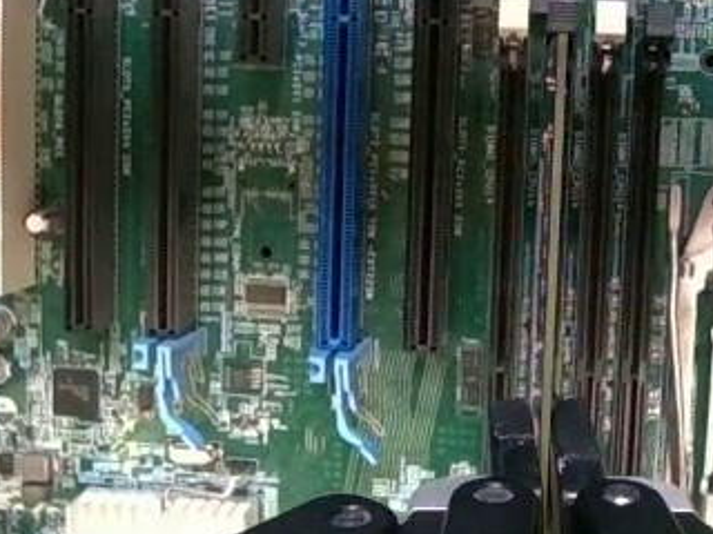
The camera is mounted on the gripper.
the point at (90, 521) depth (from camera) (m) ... 0.223
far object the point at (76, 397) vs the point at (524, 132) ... point at (76, 397)
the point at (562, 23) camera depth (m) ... 0.178
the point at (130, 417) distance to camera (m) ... 0.230
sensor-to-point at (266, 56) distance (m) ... 0.204
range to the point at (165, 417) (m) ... 0.209
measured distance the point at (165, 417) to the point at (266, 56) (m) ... 0.085
